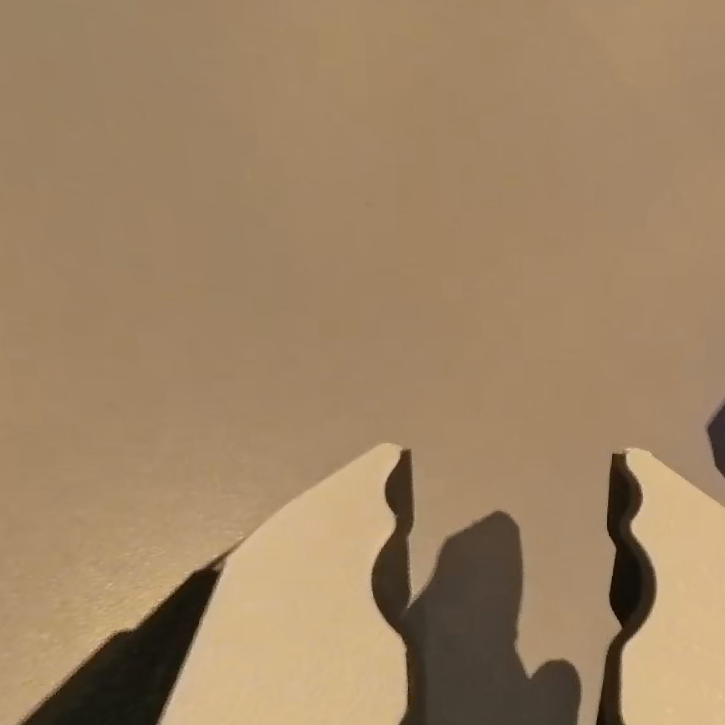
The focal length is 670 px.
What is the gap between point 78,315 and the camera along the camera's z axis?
0.161 metres

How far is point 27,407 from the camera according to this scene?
14.7cm

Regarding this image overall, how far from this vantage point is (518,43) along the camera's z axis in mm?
275

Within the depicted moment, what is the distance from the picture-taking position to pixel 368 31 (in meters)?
0.244

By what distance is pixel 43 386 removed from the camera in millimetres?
151
